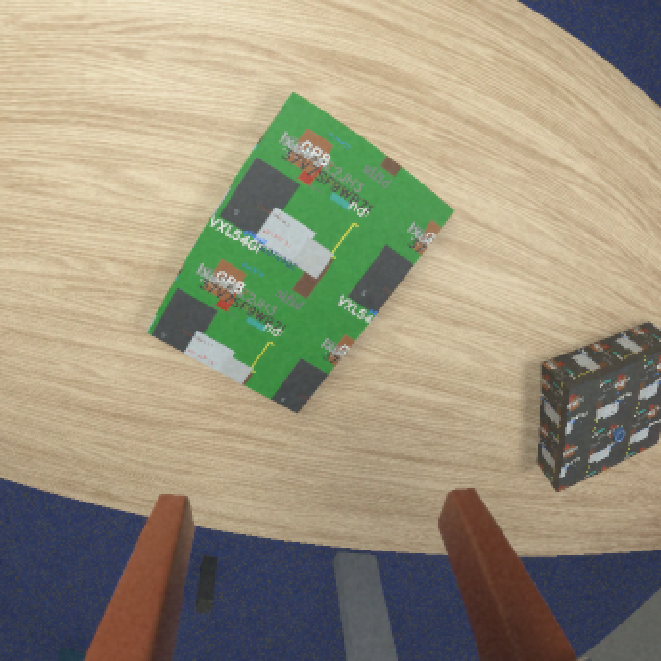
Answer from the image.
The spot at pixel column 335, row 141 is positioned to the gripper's right.
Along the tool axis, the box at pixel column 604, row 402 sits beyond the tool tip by 18.0 centimeters.
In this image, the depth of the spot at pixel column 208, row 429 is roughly 35.2 centimeters.
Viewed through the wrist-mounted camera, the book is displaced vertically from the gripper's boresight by 1.4 centimeters up.
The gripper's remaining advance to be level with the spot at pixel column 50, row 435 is 21.4 centimeters.
